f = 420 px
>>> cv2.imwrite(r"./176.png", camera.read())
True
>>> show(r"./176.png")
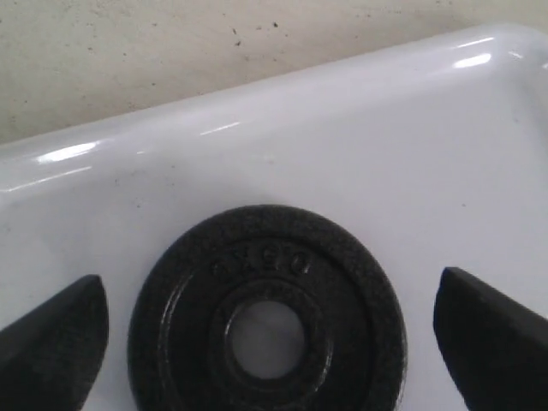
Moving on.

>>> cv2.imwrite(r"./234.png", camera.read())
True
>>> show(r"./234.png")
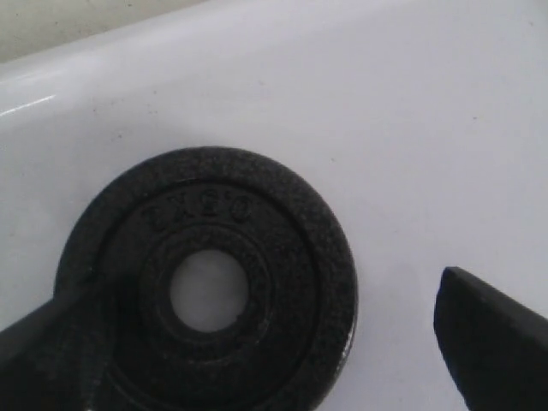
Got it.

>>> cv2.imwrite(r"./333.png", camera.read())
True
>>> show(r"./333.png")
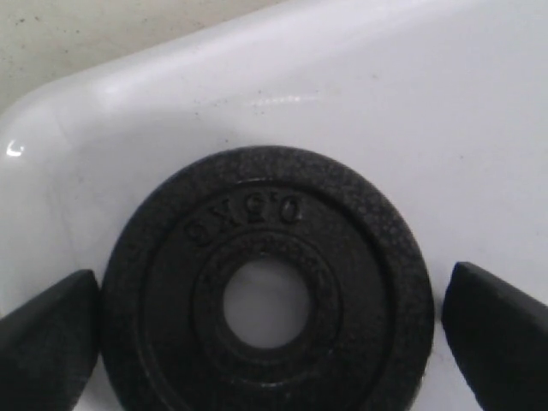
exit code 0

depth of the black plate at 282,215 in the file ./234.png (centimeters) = 11.9
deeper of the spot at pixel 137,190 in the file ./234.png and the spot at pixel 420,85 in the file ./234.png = spot at pixel 420,85 in the file ./234.png
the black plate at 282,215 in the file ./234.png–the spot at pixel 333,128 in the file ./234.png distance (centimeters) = 4.8
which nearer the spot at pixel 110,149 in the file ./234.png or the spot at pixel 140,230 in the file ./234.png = spot at pixel 140,230 in the file ./234.png
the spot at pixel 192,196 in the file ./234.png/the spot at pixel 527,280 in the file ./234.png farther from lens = spot at pixel 527,280 in the file ./234.png
